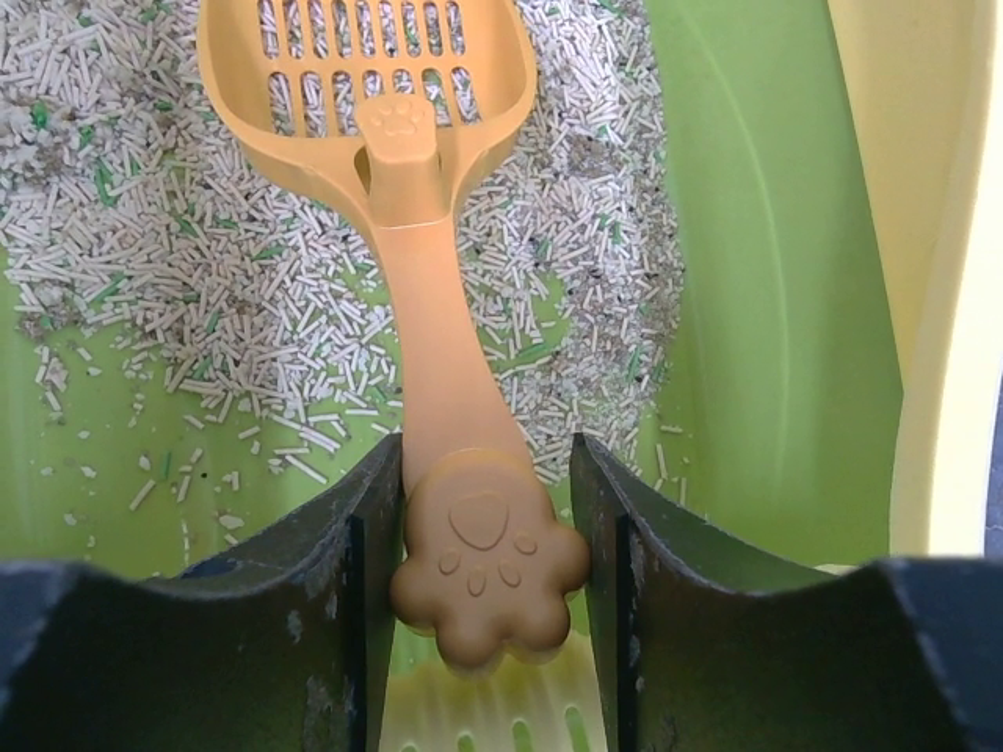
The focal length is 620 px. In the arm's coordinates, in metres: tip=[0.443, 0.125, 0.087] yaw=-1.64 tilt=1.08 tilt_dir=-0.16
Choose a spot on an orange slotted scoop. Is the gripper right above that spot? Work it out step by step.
Orange slotted scoop: pixel (486, 578)
Spot straight below the gripper: (489, 451)
Gap right in the picture ≈ -0.006 m
Gap up in the picture ≈ -0.025 m
Picture right, in the arm's axes = (cos(yaw), sin(yaw)) = (cos(-1.64), sin(-1.64)) = (-0.069, -0.998)
Picture up, in the arm's axes = (-sin(yaw), cos(yaw)) = (0.998, -0.069)
Move = gap right * picture right + gap up * picture up = -0.006 * (-0.069, -0.998) + (-0.025) * (0.998, -0.069) = (-0.025, 0.008) m
Goal = tip + move = (0.443, 0.125) + (-0.025, 0.008) = (0.418, 0.133) m
Length of the move = sqrt((-0.025)^2 + 0.008^2) = 0.026 m
Lined up (within 0.02 m)? 0.026 >= 0.02, so no
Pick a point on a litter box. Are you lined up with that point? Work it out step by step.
Litter box: pixel (837, 149)
Spot straight below the gripper: (489, 451)
Gap right in the picture ≈ 0.098 m
Gap up in the picture ≈ 0.085 m
Picture right, in the arm's axes = (cos(yaw), sin(yaw)) = (cos(-1.64), sin(-1.64)) = (-0.069, -0.998)
Picture up, in the arm's axes = (-sin(yaw), cos(yaw)) = (0.998, -0.069)
Move = gap right * picture right + gap up * picture up = 0.098 * (-0.069, -0.998) + 0.085 * (0.998, -0.069) = (0.078, -0.104) m
Goal = tip + move = (0.443, 0.125) + (0.078, -0.104) = (0.521, 0.021) m
Length of the move = sqrt(0.078^2 + (-0.104)^2) = 0.130 m
Lined up (within 0.02 m)? 0.130 >= 0.02, so no
